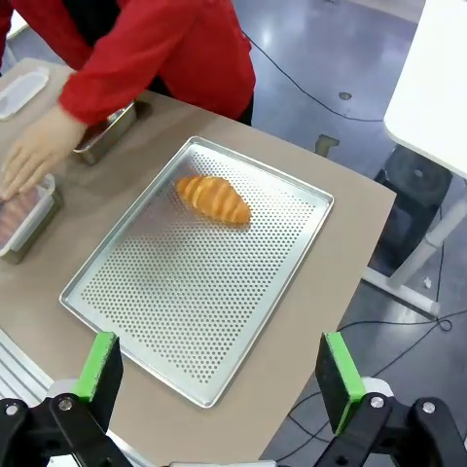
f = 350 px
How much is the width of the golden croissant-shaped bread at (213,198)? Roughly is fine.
3 inches
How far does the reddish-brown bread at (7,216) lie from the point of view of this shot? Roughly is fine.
24 inches
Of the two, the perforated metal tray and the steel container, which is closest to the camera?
The perforated metal tray
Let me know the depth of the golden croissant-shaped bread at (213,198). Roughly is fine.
23 inches
